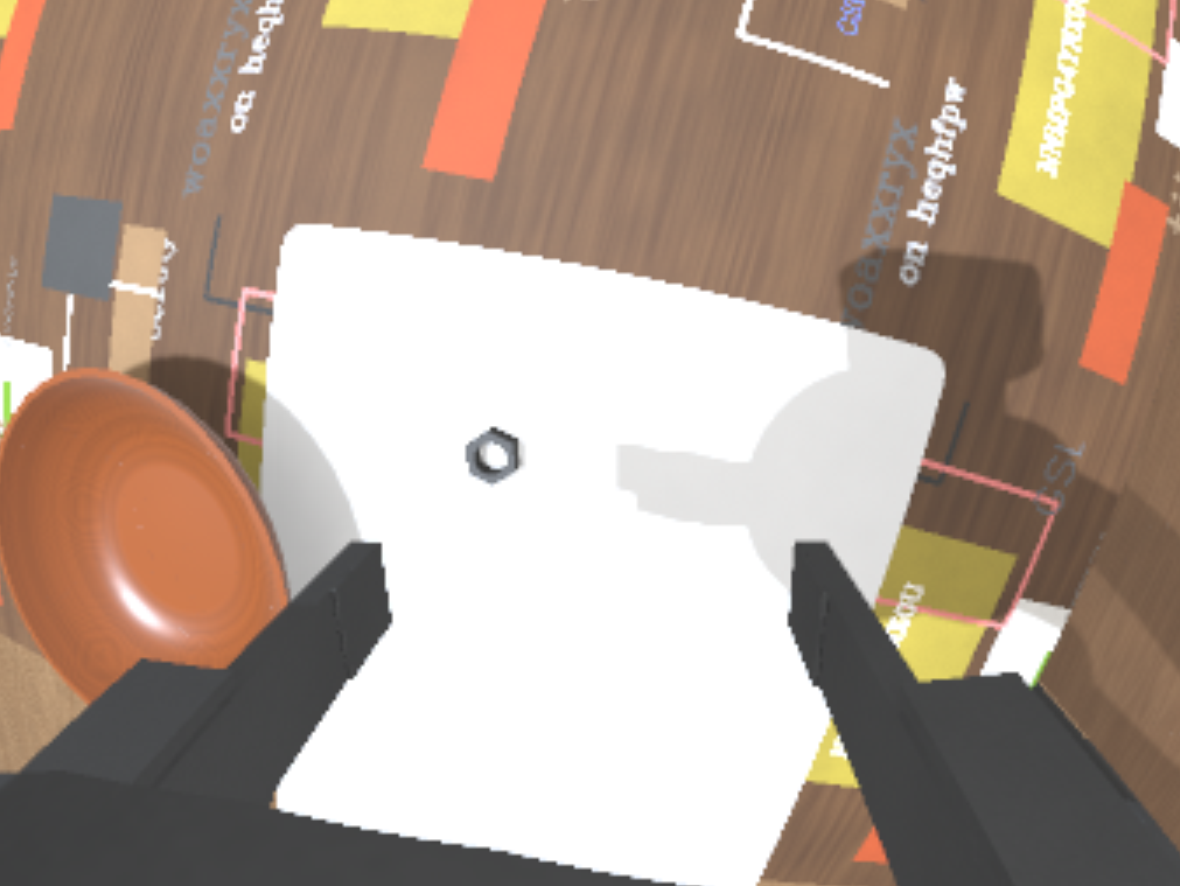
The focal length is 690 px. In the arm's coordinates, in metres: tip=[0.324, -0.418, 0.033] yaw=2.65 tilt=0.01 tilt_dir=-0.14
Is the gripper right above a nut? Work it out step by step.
Nut: at (488, 471)
Going straight down, the gripper lands at: (614, 433)
Error right in the picture ≈ -0.042 m
Error up in the picture ≈ -0.011 m
Picture right, in the arm's axes = (cos(yaw), sin(yaw)) = (cos(2.65), sin(2.65)) = (-0.882, 0.472)
Picture up, in the arm's axes = (-sin(yaw), cos(yaw)) = (-0.472, -0.882)
Move = error right * picture right + error up * picture up = -0.042 * (-0.882, 0.472) + (-0.011) * (-0.472, -0.882) = (0.042, -0.010) m
Goal = tip + move = (0.324, -0.418) + (0.042, -0.010) = (0.366, -0.428) m
Length of the move = sqrt(0.042^2 + (-0.010)^2) = 0.043 m
Lined up (within 0.02 m)? 0.043 >= 0.02, so no
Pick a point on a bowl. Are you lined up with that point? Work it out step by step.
Bowl: at (131, 530)
Going straight down, the gripper lands at: (614, 433)
Error right in the picture ≈ -0.204 m
Error up in the picture ≈ -0.036 m
Picture right, in the arm's axes = (cos(yaw), sin(yaw)) = (cos(2.65), sin(2.65)) = (-0.882, 0.472)
Picture up, in the arm's axes = (-sin(yaw), cos(yaw)) = (-0.472, -0.882)
Move = error right * picture right + error up * picture up = -0.204 * (-0.882, 0.472) + (-0.036) * (-0.472, -0.882) = (0.197, -0.065) m
Goal = tip + move = (0.324, -0.418) + (0.197, -0.065) = (0.521, -0.483) m
Length of the move = sqrt(0.197^2 + (-0.065)^2) = 0.207 m
Lined up (within 0.02 m)? 0.207 >= 0.02, so no
